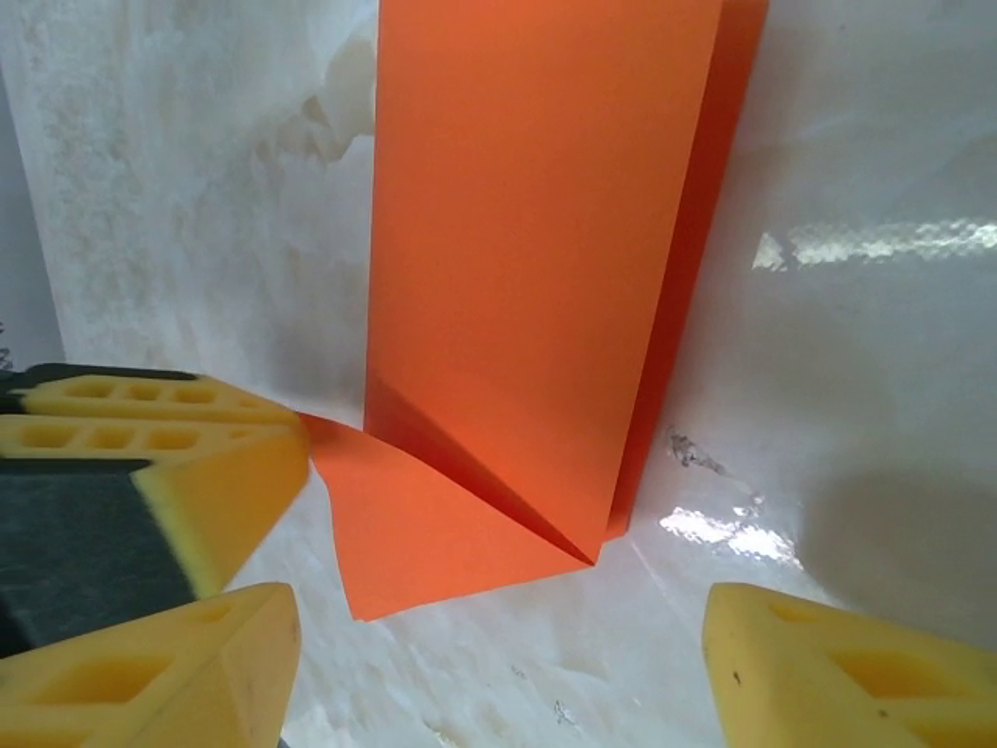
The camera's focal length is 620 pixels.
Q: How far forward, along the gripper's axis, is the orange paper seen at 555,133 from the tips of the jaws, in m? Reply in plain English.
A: The gripper's remaining advance to be level with the orange paper seen at 555,133 is 0.055 m.
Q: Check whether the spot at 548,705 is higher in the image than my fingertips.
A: No.
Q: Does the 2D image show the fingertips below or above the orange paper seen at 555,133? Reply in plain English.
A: The fingertips appear below the orange paper seen at 555,133 in the 2D image.
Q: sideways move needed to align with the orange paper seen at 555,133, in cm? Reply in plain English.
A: The TCP must translate sideways to align with the orange paper seen at 555,133, by 1.0 cm right.
